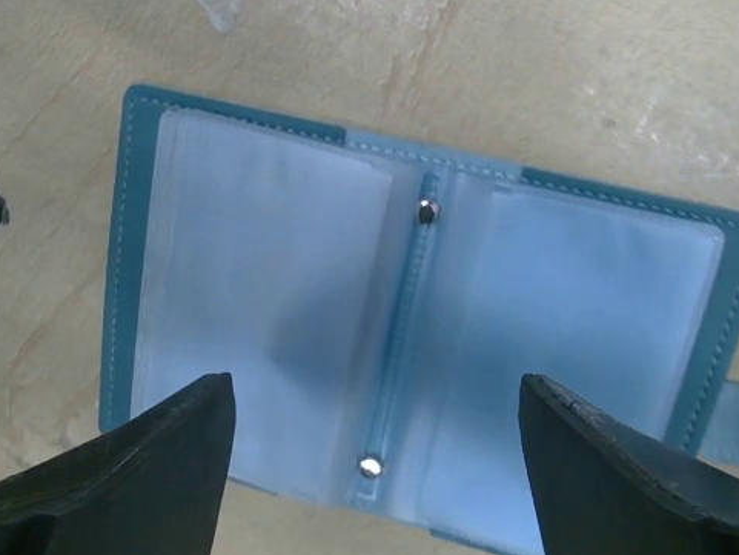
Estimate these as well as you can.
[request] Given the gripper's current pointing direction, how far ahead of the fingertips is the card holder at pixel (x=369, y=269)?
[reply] approx. 30 millimeters
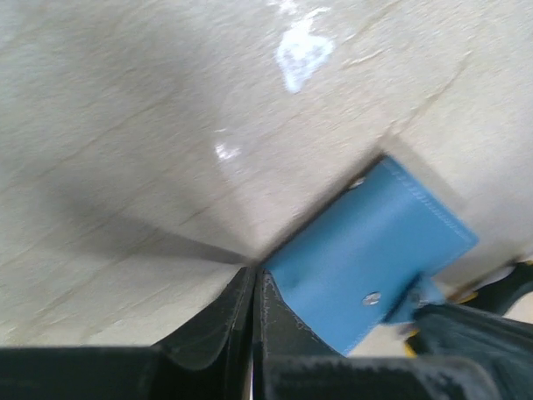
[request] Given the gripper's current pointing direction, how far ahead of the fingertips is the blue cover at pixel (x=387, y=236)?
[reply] approx. 15 millimeters
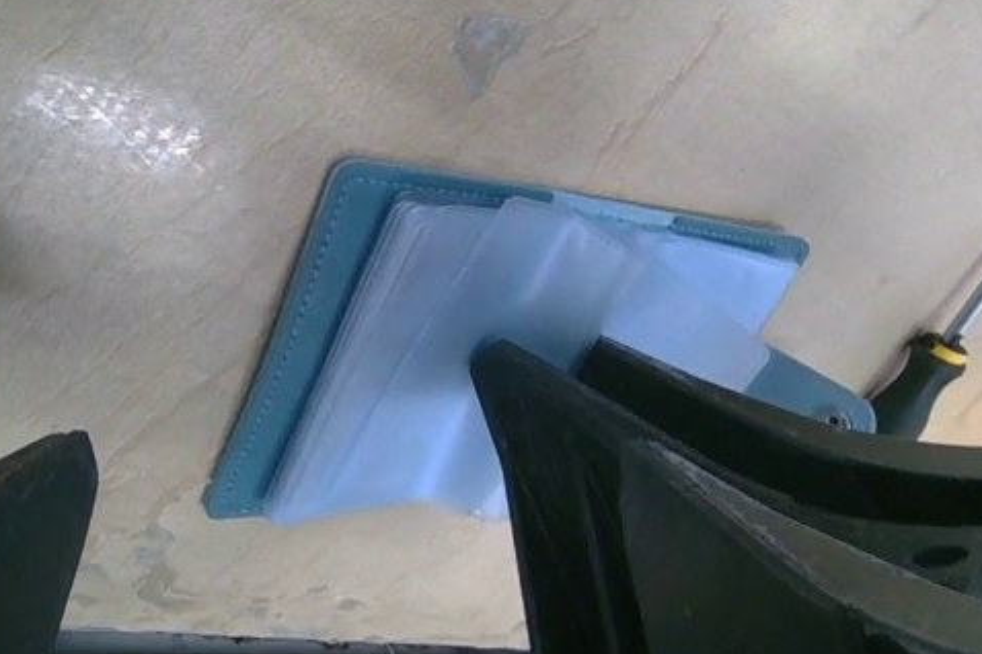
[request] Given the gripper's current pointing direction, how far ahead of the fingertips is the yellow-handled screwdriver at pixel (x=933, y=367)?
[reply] approx. 130 millimeters
